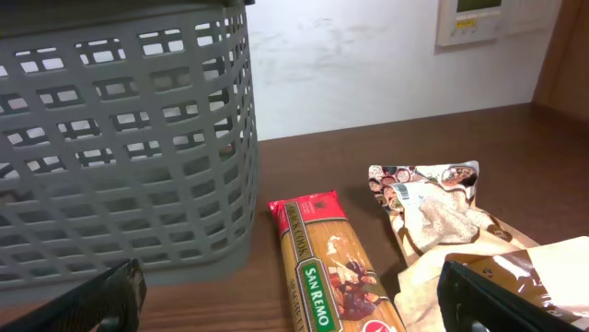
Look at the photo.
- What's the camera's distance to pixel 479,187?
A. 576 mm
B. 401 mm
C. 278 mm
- B
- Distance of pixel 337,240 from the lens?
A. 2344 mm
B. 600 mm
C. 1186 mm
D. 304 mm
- D
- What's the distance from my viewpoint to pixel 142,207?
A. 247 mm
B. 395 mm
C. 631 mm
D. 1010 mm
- A
